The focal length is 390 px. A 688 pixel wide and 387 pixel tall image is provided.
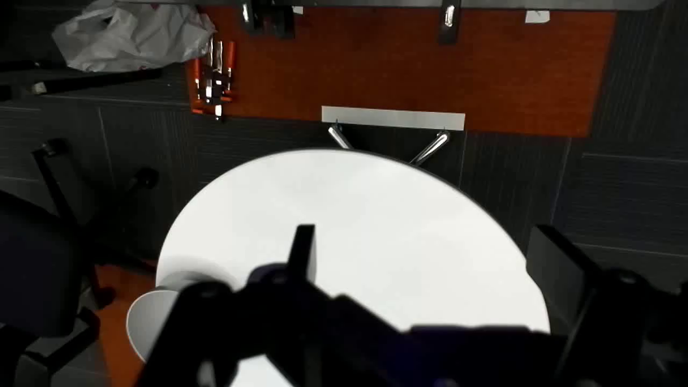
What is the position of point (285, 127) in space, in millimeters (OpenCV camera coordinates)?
(-208, -228, 1330)

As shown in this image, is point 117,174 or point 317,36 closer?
point 317,36

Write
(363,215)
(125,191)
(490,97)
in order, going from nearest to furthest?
(363,215)
(490,97)
(125,191)

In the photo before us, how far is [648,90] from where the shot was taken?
111.9 centimetres

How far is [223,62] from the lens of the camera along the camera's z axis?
1268 mm

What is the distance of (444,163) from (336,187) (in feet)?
2.766

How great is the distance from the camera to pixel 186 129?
54.85 inches

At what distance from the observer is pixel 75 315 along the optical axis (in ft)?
3.850

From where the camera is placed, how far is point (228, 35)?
1263 millimetres

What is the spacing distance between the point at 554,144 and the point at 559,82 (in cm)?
18.6

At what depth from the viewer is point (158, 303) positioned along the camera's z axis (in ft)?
2.047

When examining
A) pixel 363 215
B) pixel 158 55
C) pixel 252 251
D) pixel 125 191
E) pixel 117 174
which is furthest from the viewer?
pixel 117 174

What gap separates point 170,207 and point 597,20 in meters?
1.534

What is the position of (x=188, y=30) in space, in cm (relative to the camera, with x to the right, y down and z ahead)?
(-46.5, -48.2, 115.6)

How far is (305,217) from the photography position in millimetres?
543

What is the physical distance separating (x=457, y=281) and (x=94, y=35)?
1042 millimetres

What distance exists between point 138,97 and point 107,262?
2.030ft

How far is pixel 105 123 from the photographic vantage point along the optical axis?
1446mm

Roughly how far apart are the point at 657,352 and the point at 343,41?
3.974 ft

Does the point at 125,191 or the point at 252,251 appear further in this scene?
the point at 125,191

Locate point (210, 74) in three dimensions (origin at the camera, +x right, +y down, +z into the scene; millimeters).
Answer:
(-443, -389, 1281)

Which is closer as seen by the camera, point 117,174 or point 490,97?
point 490,97

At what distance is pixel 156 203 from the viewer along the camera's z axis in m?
1.532
